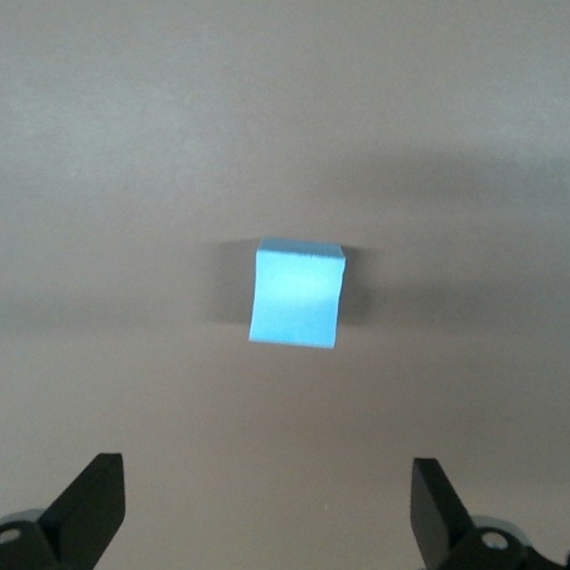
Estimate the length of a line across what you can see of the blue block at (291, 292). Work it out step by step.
Real span: about 5.7 cm
Edges: (253, 289), (340, 297)
Span in the image = sqrt((340 - 253)^2 + (297 - 289)^2) = 87 px
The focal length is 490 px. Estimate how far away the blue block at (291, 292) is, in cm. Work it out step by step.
Depth = focal length * real span / span in the image = 490 * 5.7 / 87 = 32.1 cm
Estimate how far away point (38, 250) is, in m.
0.371
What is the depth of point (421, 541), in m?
0.137
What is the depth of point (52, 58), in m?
0.334
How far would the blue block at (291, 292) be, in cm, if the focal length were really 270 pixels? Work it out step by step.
Depth = focal length * real span / span in the image = 270 * 5.7 / 87 = 17.7 cm
